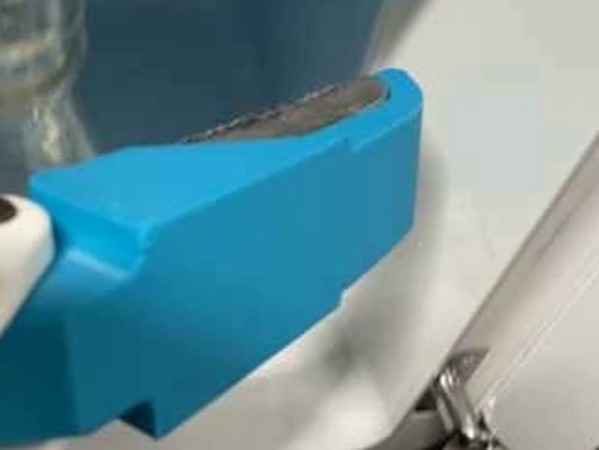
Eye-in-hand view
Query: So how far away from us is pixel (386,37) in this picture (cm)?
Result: 20.5 centimetres.
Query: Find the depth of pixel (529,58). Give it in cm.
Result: 15.3 centimetres.
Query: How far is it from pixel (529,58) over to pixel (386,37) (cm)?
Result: 5.9 centimetres.
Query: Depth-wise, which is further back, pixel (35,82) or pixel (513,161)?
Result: Pixel (513,161).
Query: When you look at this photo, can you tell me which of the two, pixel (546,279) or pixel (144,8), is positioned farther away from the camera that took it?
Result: Pixel (144,8).
